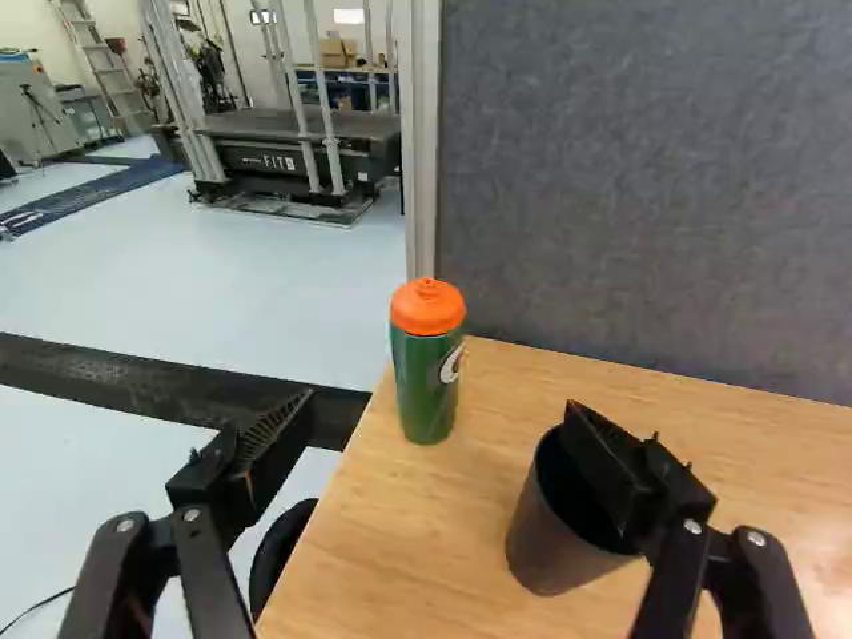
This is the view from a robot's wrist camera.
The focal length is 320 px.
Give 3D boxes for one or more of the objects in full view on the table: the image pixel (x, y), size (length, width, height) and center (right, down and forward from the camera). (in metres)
green bottle: [426, 330]; [0.066, 0.049, 0.217]; [0.002, 0.066, 0.344] m

